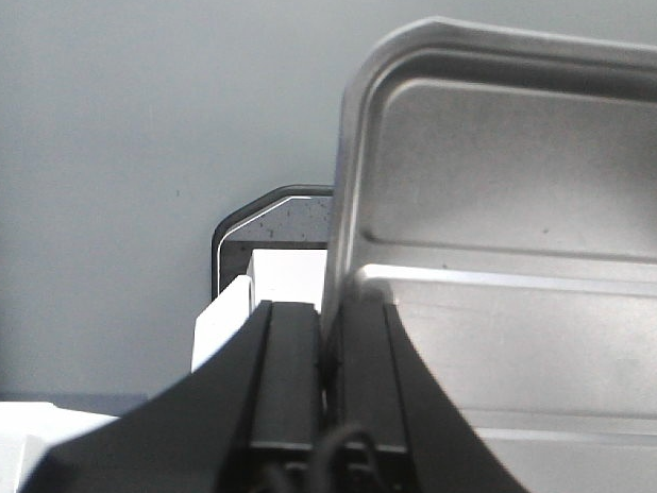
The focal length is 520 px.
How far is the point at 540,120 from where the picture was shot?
0.124 m

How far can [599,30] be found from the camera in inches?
47.07

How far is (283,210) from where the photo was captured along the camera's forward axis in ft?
3.647

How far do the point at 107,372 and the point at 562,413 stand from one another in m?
1.163

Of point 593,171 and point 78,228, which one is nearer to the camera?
point 593,171

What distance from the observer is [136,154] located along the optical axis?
88.8cm

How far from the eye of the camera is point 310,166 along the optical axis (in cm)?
108.8

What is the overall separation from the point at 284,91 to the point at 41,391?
40.02 inches

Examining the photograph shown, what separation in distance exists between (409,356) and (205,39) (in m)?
0.879

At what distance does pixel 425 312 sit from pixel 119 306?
3.191ft

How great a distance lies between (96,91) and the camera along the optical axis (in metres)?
0.889

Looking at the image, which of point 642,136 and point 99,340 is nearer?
point 642,136

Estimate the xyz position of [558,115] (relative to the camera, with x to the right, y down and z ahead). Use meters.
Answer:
(0.054, -0.031, 0.125)

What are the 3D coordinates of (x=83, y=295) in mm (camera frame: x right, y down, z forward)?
(-460, 93, 988)

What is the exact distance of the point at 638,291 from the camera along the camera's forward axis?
14.8cm

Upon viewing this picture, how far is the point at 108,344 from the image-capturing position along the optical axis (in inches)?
41.34

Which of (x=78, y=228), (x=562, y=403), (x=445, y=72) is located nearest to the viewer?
(x=445, y=72)

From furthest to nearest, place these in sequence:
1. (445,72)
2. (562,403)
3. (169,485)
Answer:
(562,403) → (445,72) → (169,485)

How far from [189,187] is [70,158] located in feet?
0.675

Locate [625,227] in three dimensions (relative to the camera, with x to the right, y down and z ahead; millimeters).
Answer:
(73, -5, 133)

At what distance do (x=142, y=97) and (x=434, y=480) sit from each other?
0.881 m

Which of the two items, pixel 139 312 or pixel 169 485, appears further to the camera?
pixel 139 312

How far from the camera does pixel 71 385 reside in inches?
49.53
